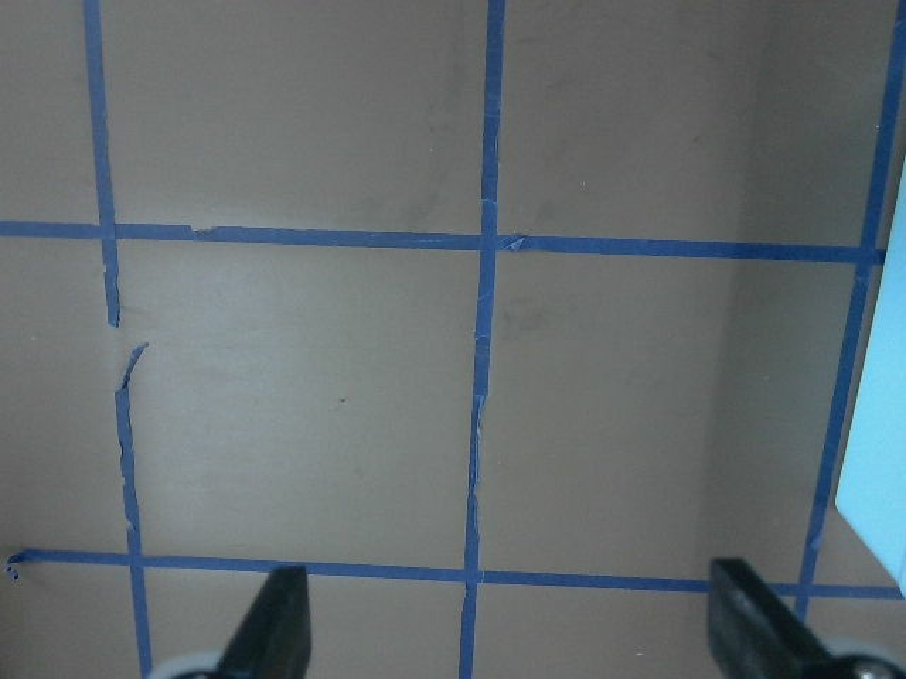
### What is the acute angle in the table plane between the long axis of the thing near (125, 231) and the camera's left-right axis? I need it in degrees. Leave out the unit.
2

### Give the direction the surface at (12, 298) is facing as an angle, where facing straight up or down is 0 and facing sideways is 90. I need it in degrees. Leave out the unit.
0

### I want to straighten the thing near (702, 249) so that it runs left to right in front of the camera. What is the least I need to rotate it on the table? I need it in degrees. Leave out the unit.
2

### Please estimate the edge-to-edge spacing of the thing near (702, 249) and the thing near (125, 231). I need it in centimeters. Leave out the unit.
1.3

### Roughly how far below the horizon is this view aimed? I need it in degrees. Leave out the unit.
76

